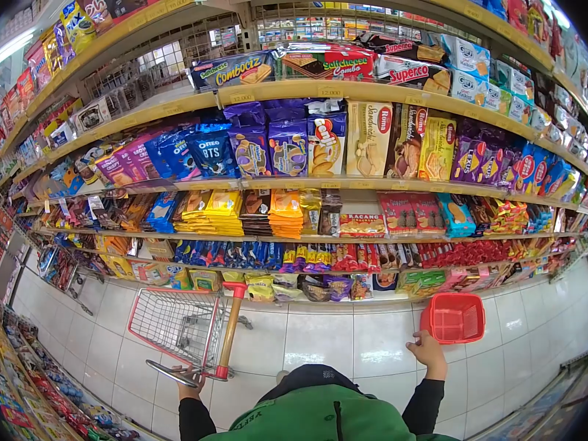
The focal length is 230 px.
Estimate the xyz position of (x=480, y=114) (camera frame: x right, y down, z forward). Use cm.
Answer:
(43.6, -24.7, 34.5)

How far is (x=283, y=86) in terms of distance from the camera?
15.28 inches

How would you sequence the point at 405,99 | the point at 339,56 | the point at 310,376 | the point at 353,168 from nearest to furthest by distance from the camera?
1. the point at 339,56
2. the point at 405,99
3. the point at 310,376
4. the point at 353,168

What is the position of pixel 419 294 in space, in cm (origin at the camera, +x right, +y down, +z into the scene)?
(67.1, 39.1, 102.0)

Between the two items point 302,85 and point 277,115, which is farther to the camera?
point 277,115

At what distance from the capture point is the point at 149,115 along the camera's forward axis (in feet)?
1.374

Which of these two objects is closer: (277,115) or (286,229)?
(277,115)

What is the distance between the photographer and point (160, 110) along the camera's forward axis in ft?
1.342

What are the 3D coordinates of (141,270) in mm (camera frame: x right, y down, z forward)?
(-906, 298, 1101)

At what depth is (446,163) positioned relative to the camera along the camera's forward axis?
50.8 cm

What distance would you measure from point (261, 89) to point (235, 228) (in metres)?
0.425

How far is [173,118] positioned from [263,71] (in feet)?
1.361

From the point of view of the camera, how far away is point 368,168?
531 mm

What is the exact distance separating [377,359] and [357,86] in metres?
1.232

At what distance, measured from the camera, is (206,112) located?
0.603m

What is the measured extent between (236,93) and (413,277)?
1.059 m

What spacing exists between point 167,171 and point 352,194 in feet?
2.120

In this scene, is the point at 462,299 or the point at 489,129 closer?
the point at 489,129

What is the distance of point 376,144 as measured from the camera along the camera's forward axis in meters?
0.483

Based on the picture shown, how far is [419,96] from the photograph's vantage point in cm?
36.5

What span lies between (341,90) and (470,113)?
1.033ft

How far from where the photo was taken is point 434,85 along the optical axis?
1.120 ft

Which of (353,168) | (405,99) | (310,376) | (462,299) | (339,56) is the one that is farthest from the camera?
(462,299)
